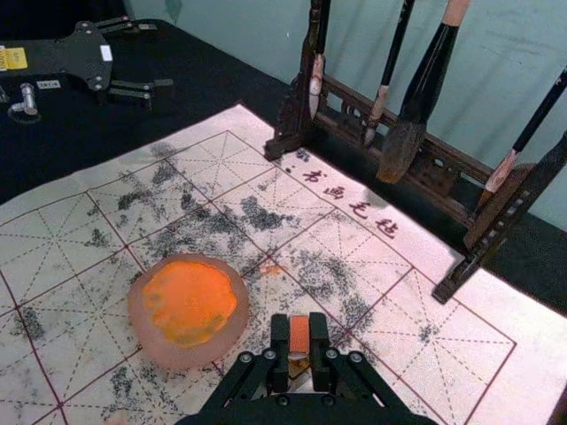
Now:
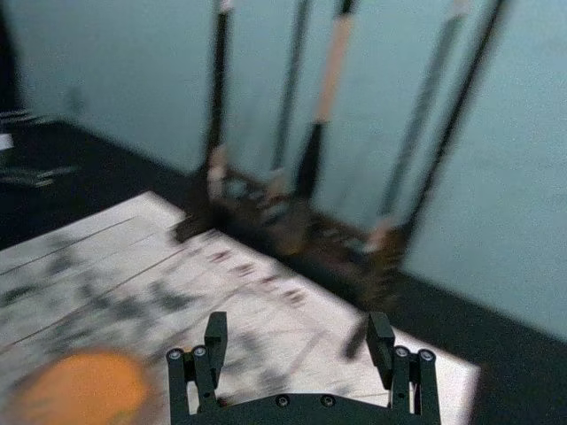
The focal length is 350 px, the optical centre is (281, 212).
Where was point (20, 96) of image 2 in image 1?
[119, 1]
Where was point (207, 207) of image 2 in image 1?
[303, 123]
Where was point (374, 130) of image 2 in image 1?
[516, 33]
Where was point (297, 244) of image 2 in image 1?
[397, 172]
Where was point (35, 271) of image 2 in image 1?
[143, 179]
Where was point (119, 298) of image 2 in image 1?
[215, 211]
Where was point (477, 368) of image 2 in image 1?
out of view
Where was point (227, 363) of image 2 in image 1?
[313, 286]
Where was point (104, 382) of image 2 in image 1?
[202, 288]
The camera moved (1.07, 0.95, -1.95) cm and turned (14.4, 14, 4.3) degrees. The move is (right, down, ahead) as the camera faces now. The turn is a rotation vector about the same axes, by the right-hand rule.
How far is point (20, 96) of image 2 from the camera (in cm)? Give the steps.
Match in image 1: (119, 1)
Lens distortion: small
Without the rotation = (119, 1) rotated by (-14.4, -14, -4.3) degrees = (13, 101)
Parallax in x = 13 - 20 = -7 px, too small to triangulate
Depth by eye ≈ 83.1 cm
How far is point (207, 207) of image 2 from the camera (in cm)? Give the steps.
Match in image 1: (303, 123)
Lens distortion: small
Without the rotation = (303, 123) rotated by (-14.4, -14, -4.3) degrees = (214, 214)
Parallax in x = 214 - 207 = 7 px, too small to triangulate
Depth by eye ≈ 45.2 cm
